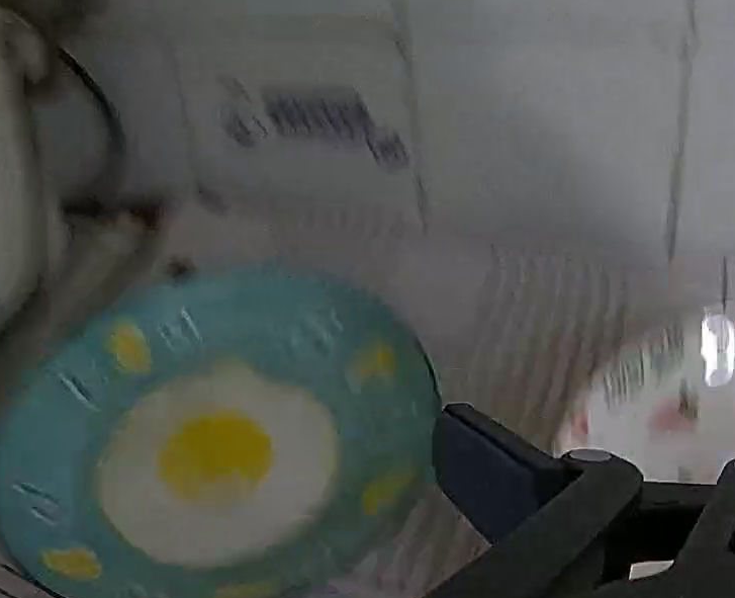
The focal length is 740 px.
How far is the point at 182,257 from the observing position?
46.8cm

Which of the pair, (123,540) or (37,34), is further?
(37,34)

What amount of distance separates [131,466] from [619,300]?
0.276 meters

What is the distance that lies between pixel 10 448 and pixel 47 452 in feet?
0.059

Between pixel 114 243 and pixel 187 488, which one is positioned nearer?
pixel 187 488

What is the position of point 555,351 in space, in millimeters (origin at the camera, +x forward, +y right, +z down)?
(399, 102, 29)

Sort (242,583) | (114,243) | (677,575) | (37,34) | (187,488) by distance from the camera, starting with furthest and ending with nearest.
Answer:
(114,243) → (37,34) → (187,488) → (242,583) → (677,575)

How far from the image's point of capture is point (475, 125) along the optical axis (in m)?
0.406

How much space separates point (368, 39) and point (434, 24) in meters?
0.039

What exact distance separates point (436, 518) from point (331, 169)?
0.731 ft

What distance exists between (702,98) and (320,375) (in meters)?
0.238

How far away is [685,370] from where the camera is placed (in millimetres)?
316

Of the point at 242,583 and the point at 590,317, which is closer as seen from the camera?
the point at 242,583

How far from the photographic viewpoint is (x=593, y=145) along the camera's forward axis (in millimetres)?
388

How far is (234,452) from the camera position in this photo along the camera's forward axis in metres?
0.345

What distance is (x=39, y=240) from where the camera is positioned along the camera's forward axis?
1.350 ft

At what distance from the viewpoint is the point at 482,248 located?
44.7 centimetres

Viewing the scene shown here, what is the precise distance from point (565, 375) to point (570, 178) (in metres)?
0.107

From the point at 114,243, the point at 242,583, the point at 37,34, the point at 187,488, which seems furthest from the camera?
the point at 114,243

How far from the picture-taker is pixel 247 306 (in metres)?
0.385

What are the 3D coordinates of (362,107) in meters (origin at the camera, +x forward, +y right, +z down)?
(0.422, -0.001, -0.108)

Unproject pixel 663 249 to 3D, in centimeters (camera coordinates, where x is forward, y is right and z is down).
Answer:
(40.8, 17.1, -2.5)

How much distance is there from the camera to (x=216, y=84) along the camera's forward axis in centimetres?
44.2
